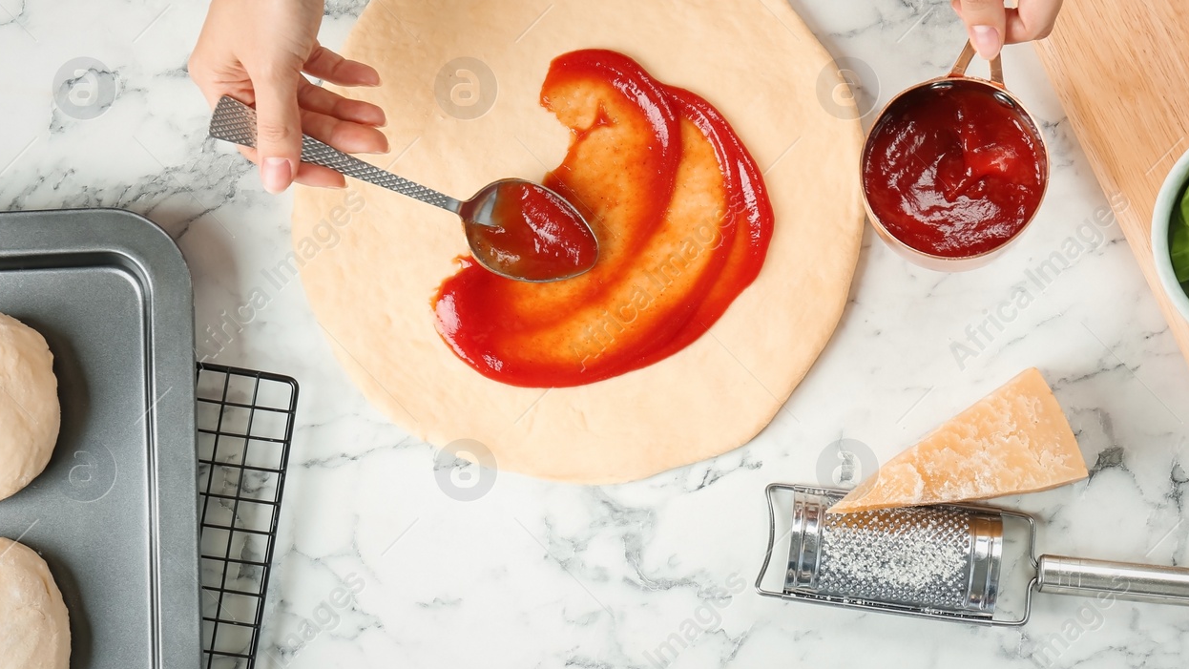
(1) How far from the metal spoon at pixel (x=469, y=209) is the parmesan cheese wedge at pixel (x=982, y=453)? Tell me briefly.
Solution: About 0.282 m, straight-line.
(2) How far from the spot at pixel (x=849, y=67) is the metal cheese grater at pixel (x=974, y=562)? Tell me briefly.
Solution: About 0.263 m, straight-line.
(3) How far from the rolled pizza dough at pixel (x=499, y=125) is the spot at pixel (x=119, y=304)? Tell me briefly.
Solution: About 0.217 m, straight-line.
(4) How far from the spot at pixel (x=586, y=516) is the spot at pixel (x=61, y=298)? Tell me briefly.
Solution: About 0.295 m, straight-line.
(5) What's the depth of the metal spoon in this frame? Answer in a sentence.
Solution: I'd say 0.591 m.
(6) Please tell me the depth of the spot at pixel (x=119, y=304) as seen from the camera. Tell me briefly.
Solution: Looks like 0.614 m.
